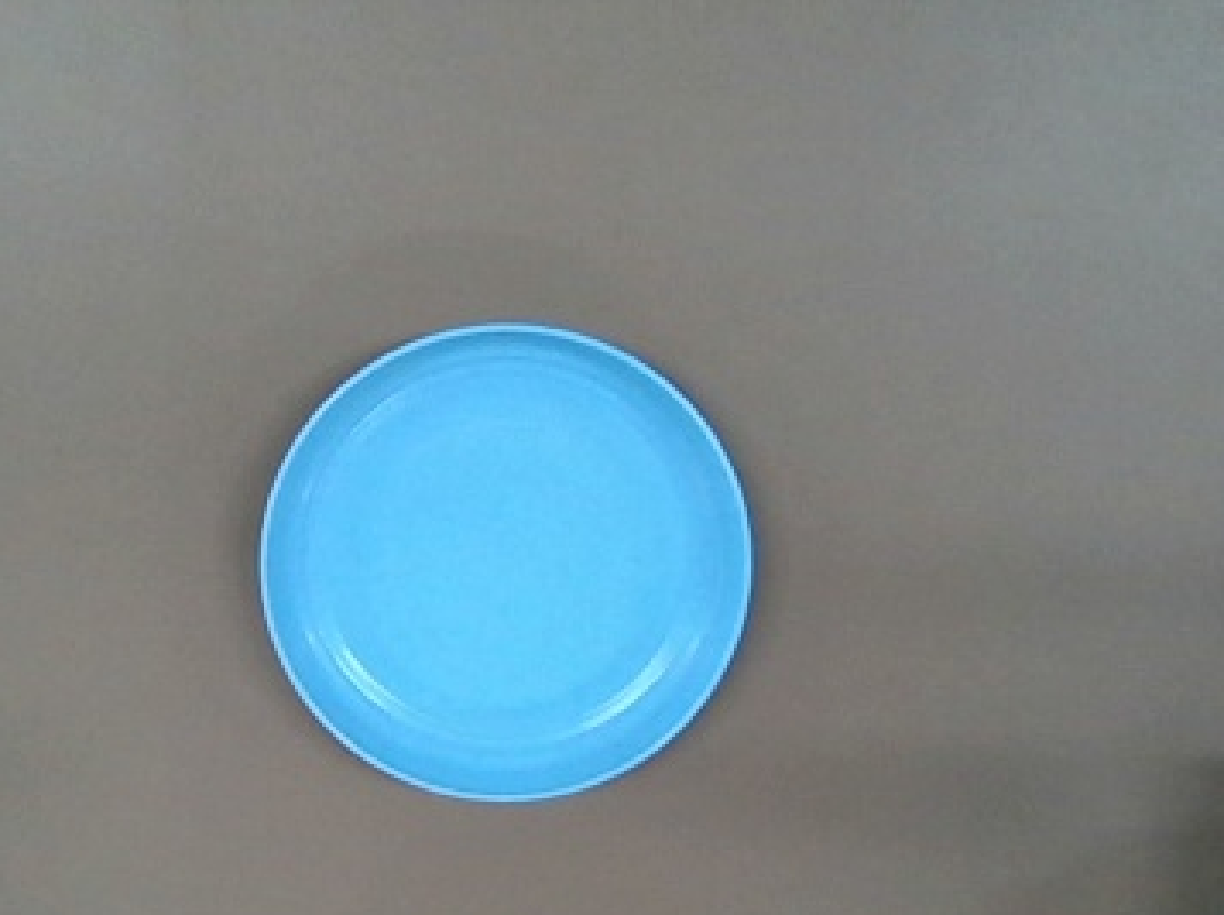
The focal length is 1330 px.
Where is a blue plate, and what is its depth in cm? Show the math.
Pixel: (509, 519)
Endpoints: (262, 563), (749, 563)
Apparent size = 749 - 262 = 487 px
Actual size ≈ 19.9 cm
Distance = focal length · actual size / apparent size = 1330 · 19.9 / 487 = 54.3 cm
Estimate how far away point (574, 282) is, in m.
0.529
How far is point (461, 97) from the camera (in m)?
0.510
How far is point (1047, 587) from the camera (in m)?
0.563
